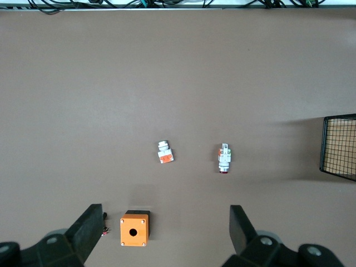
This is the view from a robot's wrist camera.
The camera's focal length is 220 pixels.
the depth at point (213, 99) (meters)? Number only.
0.628

I need to know: is the orange box at (134, 228) over 0.2 m from the camera?
yep

Estimate how far from the lens the red button at (224, 158) is. Give it in meters. Number only.
0.592

How far back from the lens is point (43, 8) (meters)? Number only.
0.642

Guess how far point (310, 107) is from the lens. Give it in meters. Number only.
0.616

Tell me the distance between the camera and point (275, 59). Give it in meters. Number only.
0.616

From the camera's point of view, is point (264, 74) more than 1.1 m away?
nope

